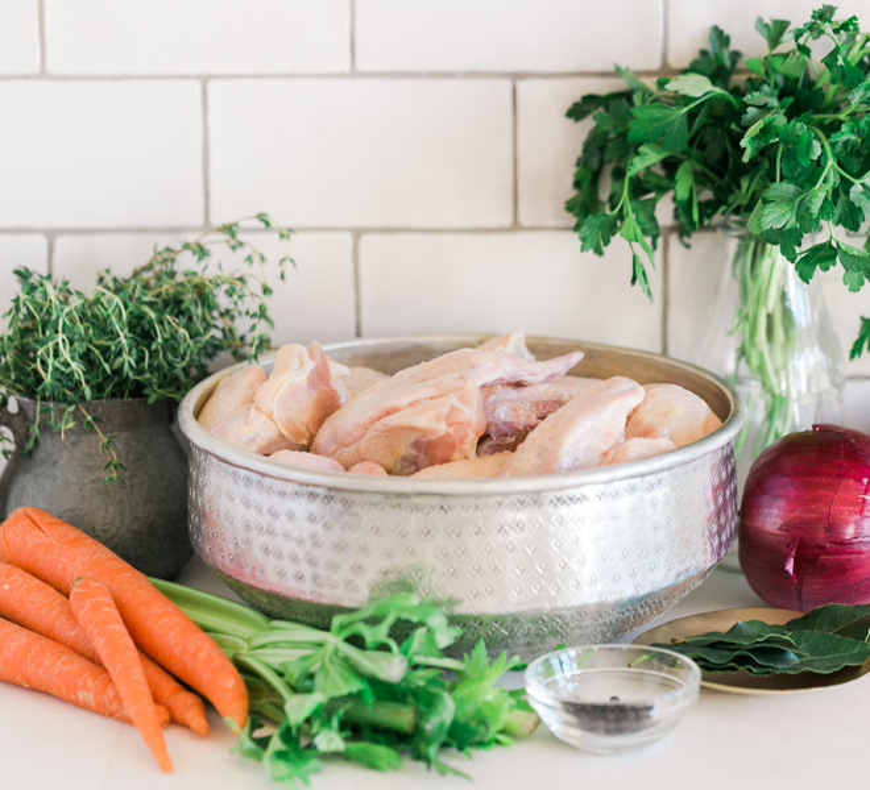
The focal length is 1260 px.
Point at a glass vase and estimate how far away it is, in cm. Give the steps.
Position in the image: (770, 348)
Edges: (736, 569), (744, 224)
Size in pixels = sqrt((744 - 736)^2 + (569 - 224)^2) = 345 px
Real size: about 20.5 cm
Depth = focal length * real size / size in pixels = 1260 * 20.5 / 345 = 74.9 cm
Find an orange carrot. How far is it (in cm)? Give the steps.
Position in the image: (119, 661)
Edges: (81, 578), (172, 772)
Size in pixels = sqrt((172 - 81)^2 + (772 - 578)^2) = 214 px
Real size: about 9.9 cm
Depth = focal length * real size / size in pixels = 1260 * 9.9 / 214 = 58.3 cm
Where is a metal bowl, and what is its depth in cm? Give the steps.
Position in the image: (476, 524)
Edges: (191, 524), (733, 516)
Size in pixels = sqrt((733 - 191)^2 + (524 - 516)^2) = 542 px
Real size: about 24.3 cm
Depth = focal length * real size / size in pixels = 1260 * 24.3 / 542 = 56.5 cm
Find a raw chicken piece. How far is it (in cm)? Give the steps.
Position in the image: (429, 410)
Edges: (320, 454), (579, 352)
Size in pixels = sqrt((579 - 320)^2 + (454 - 352)^2) = 278 px
Real size: about 13.8 cm
Depth = focal length * real size / size in pixels = 1260 * 13.8 / 278 = 62.5 cm
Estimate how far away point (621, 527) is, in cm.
56.2
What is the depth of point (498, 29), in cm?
78.2
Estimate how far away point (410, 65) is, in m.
0.789
